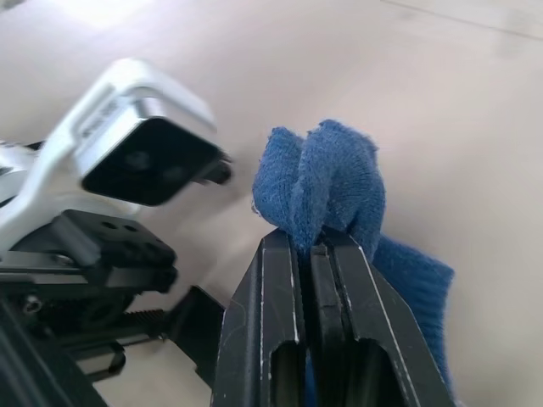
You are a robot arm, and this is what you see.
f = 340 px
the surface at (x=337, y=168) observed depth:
3.8 inches
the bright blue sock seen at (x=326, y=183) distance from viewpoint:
3.5 inches
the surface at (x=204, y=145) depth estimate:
5.4 inches
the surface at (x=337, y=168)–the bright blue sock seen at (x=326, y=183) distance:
0.4 inches
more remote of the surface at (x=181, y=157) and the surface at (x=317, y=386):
the surface at (x=181, y=157)
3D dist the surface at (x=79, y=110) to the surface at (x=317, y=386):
4.8 inches
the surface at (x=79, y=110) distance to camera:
4.8 inches
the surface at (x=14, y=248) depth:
4.9 inches
